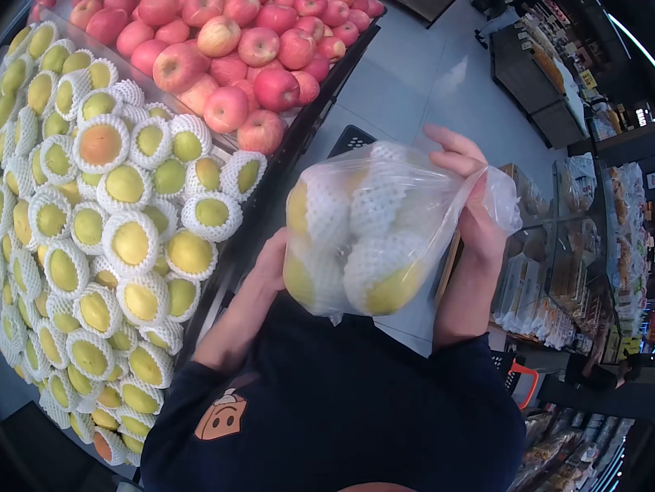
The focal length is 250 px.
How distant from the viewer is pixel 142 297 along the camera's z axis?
29.5 cm

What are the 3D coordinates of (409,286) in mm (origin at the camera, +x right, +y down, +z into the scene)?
(72, 37, 216)

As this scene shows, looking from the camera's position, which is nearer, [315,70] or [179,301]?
[179,301]

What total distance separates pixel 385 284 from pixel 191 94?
1.404ft

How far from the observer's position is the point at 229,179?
386mm

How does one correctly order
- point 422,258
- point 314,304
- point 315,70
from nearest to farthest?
point 422,258
point 314,304
point 315,70

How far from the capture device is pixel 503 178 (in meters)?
0.156

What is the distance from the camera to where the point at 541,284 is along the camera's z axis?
97.9 centimetres

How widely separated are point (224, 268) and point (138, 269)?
213 millimetres

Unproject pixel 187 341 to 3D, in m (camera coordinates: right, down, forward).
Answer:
(-0.255, 0.177, 0.388)

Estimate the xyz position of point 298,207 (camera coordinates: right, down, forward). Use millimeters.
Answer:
(-28, -36, 241)

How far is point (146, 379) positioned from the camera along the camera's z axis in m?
0.318

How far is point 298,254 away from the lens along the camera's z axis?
0.839 feet

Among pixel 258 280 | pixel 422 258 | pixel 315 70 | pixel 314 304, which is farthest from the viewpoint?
pixel 315 70

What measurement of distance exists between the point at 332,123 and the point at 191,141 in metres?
1.318

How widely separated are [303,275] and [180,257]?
234 mm

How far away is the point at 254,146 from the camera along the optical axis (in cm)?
40.1

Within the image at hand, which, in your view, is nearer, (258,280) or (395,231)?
(395,231)

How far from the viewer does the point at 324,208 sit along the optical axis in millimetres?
220

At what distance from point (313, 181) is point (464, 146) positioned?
0.144 metres

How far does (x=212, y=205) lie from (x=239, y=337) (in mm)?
212

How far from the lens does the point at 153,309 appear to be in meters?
0.308
